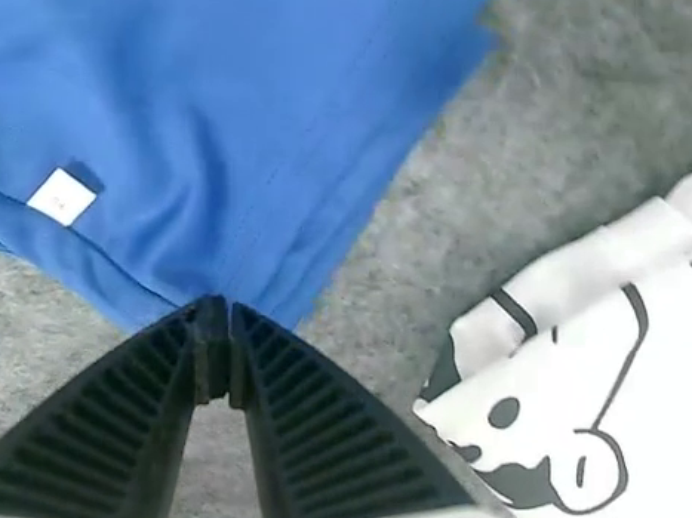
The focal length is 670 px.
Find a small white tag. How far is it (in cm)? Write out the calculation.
Pixel: (64, 197)
Edges: (41, 185), (81, 213)
Span in the image = √((81 − 41)² + (213 − 185)²) = 49 px
Physical span ≈ 1.5 cm
Depth = focal length × physical span / span in the image = 670 × 1.5 / 49 = 20.5 cm
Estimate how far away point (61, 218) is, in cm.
21.2
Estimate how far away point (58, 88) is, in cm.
20.6
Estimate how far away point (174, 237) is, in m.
0.22
